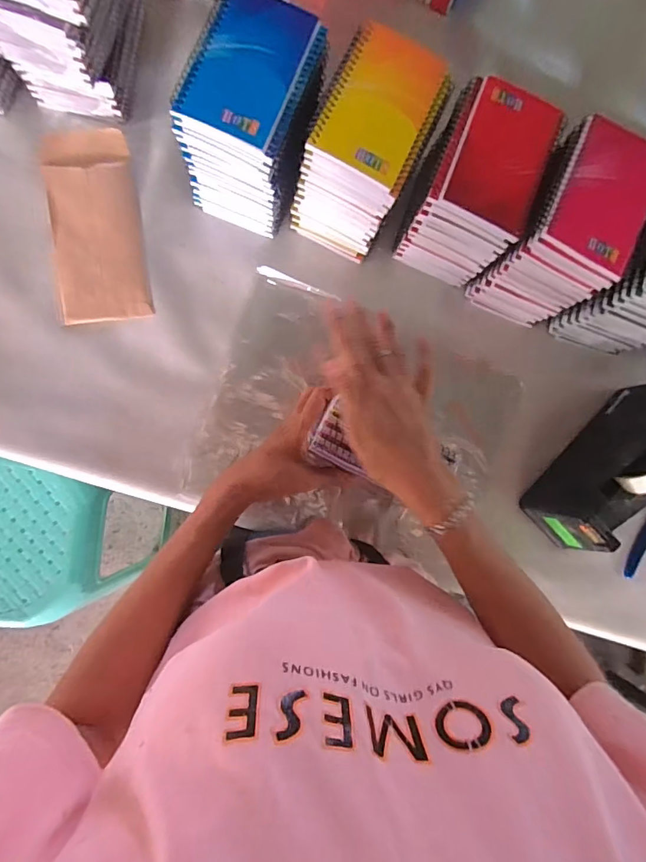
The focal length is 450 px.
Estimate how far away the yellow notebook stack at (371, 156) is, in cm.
45.3
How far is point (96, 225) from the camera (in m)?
0.472
